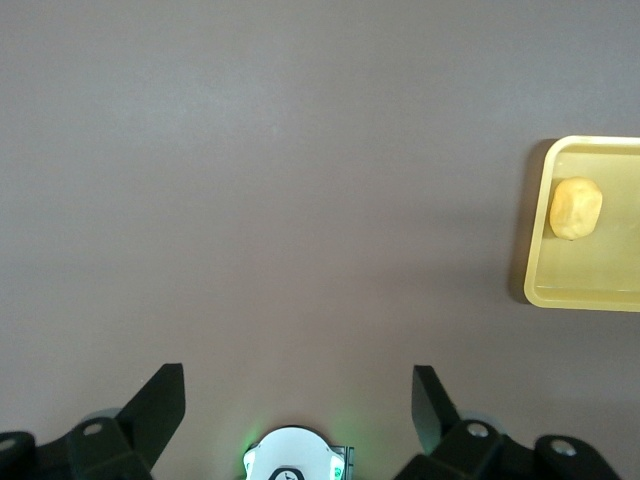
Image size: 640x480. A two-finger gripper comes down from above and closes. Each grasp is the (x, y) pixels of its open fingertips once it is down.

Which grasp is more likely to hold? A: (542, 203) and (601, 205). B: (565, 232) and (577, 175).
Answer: A

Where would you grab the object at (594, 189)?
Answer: [[542, 192], [604, 194]]

